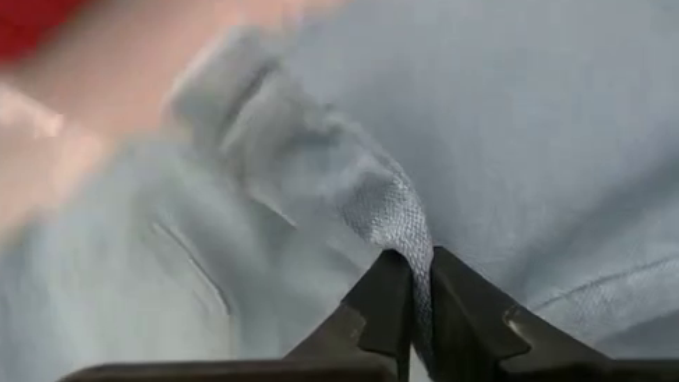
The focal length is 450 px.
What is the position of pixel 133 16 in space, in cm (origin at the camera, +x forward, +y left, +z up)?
(36.6, 16.1, 13.8)

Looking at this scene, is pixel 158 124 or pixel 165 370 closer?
pixel 165 370

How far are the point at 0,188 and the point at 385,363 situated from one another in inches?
15.99

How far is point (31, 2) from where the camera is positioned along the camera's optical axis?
31.4 centimetres

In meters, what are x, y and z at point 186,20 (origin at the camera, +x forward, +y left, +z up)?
(0.348, 0.115, 0.129)

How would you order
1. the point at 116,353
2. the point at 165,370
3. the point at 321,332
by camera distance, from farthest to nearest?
the point at 116,353, the point at 321,332, the point at 165,370

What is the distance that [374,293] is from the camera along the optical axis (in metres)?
0.079

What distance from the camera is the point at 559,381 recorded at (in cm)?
3.9

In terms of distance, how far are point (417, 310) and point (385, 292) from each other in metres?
0.015

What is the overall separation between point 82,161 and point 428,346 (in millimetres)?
317

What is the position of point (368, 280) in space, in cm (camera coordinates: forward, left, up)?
(8.5, -0.6, -1.7)

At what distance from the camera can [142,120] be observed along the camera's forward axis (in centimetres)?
32.5

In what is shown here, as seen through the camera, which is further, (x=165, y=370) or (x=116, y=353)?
(x=116, y=353)

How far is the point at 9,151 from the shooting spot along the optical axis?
1.192ft

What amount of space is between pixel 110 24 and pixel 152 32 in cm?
4.3

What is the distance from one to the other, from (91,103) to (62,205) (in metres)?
0.081

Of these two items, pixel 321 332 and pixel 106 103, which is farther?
pixel 106 103

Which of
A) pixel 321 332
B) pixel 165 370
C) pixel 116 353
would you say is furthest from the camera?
pixel 116 353

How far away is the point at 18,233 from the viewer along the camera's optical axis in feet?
1.066

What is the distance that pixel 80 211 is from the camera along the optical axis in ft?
1.034

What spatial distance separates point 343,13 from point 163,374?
0.288 metres

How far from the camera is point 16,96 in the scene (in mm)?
381

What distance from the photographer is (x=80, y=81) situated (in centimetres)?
36.2
